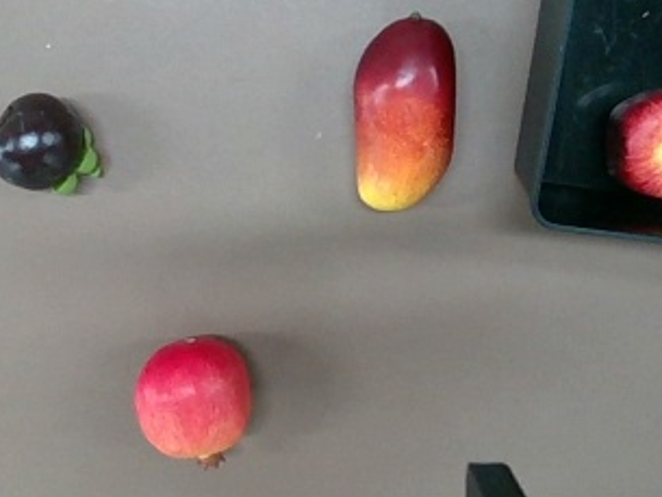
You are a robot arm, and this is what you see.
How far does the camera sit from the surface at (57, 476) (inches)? Looks like 24.8 inches.
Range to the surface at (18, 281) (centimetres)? Estimated at 59.0 centimetres.
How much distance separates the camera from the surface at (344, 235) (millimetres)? 580 millimetres, roughly.
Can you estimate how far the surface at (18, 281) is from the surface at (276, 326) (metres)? Roughly 0.186 metres in a straight line.
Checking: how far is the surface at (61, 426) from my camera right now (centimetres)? Looks like 61.9 centimetres.
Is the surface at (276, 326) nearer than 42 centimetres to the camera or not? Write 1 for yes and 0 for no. 0
